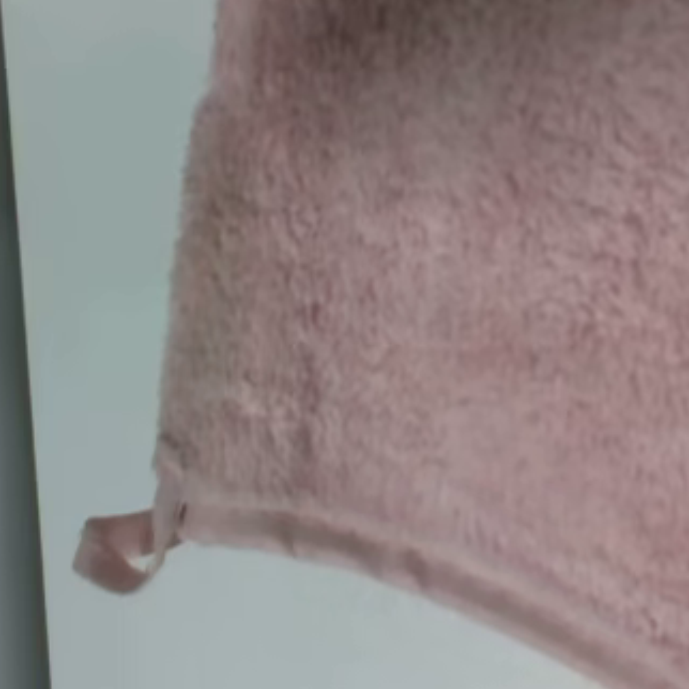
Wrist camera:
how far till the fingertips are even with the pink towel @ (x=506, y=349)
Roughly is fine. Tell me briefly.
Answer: About 4 centimeters, forward only.
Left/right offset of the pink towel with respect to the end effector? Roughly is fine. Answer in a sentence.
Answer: That's 4 centimeters to the right.
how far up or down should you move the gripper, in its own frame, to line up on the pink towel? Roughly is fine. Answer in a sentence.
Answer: Nudge it 1 centimeter up.
